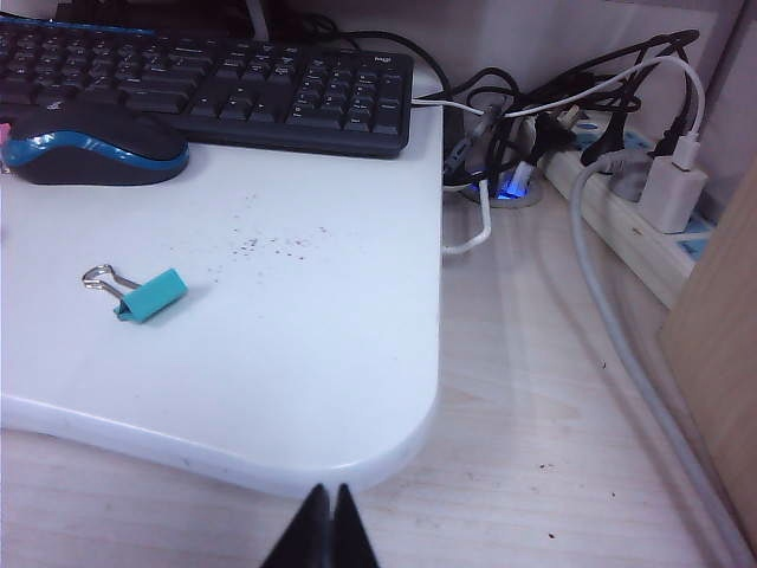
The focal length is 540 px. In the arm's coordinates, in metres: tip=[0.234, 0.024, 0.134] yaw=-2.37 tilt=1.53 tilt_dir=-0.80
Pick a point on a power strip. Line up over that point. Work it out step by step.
Power strip: at (645, 247)
Spot straight below the gripper: below the image
Error right in the image ≈ 0.182 m
Error up in the image ≈ 0.255 m
Image right, in the arm's axes = (cos(yaw), sin(yaw)) = (cos(-2.37), sin(-2.37)) = (-0.717, -0.697)
Image up, in the arm's axes = (-sin(yaw), cos(yaw)) = (0.697, -0.717)
Move = error right × image right + error up × image up = 0.182 × (-0.717, -0.697) + 0.255 × (0.697, -0.717) = (0.047, -0.310) m
New position = tip + move = (0.234, 0.024) + (0.047, -0.310) = (0.281, -0.286) m
Length of the move = √(0.047² + (-0.310)²) = 0.314 m
Lined up to begin with (within 0.02 m)? 0.314 ≥ 0.02, so no
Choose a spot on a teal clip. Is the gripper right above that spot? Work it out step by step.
Teal clip: at (147, 296)
Spot straight below the gripper: below the image
Error right in the image ≈ -0.087 m
Error up in the image ≈ 0.120 m
Image right, in the arm's axes = (cos(yaw), sin(yaw)) = (cos(-2.37), sin(-2.37)) = (-0.717, -0.697)
Image up, in the arm's axes = (-sin(yaw), cos(yaw)) = (0.697, -0.717)
Move = error right × image right + error up × image up = -0.087 × (-0.717, -0.697) + 0.120 × (0.697, -0.717) = (0.146, -0.025) m
New position = tip + move = (0.234, 0.024) + (0.146, -0.025) = (0.380, -0.001) m
Length of the move = √(0.146² + (-0.025)²) = 0.148 m
Lined up (within 0.02 m)? 0.148 ≥ 0.02, so no
